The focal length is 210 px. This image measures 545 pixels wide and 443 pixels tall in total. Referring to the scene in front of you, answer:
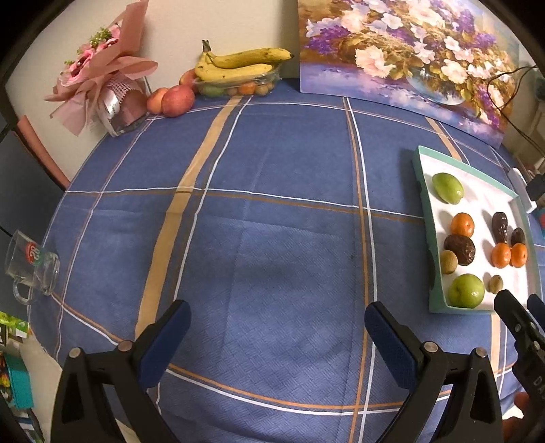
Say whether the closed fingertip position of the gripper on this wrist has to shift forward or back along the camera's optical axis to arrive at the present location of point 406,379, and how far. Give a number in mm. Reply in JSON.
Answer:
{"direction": "back", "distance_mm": 74}

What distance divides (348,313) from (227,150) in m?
0.26

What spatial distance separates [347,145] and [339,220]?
0.13 meters

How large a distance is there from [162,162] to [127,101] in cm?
23.5

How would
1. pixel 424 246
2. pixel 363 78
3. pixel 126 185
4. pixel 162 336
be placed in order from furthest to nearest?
pixel 363 78, pixel 126 185, pixel 424 246, pixel 162 336

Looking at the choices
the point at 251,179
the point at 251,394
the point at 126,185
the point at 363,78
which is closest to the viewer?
the point at 251,394

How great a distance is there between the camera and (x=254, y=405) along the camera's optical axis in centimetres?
14.2

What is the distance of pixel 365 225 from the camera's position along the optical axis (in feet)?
0.70

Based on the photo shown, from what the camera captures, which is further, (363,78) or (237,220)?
(363,78)

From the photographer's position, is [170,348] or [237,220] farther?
[237,220]

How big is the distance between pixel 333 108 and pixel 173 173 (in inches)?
11.69

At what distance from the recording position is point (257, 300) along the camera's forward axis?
187mm

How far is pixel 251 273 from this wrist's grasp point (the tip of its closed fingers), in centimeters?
7.3

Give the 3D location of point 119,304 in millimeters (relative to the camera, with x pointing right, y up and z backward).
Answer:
(-185, -77, -189)

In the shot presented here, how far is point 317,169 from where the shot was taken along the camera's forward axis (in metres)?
0.25

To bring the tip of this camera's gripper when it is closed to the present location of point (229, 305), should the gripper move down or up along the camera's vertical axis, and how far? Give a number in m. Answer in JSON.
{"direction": "down", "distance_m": 0.027}

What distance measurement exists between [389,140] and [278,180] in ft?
0.66

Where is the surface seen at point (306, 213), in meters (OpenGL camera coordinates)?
(0.033, 0.028, -0.224)

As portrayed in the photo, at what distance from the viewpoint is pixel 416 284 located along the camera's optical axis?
0.592ft

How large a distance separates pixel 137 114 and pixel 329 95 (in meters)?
0.44

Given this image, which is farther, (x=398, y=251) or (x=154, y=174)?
(x=154, y=174)

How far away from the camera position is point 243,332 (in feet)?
0.57

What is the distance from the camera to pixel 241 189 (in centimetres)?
24.5

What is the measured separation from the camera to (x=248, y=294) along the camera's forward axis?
191mm

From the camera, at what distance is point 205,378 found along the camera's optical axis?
155 millimetres

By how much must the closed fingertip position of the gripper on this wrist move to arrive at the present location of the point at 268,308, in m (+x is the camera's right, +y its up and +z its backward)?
(-0.006, -0.028, -0.053)

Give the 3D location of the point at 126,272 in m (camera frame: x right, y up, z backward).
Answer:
(-0.182, -0.040, -0.207)
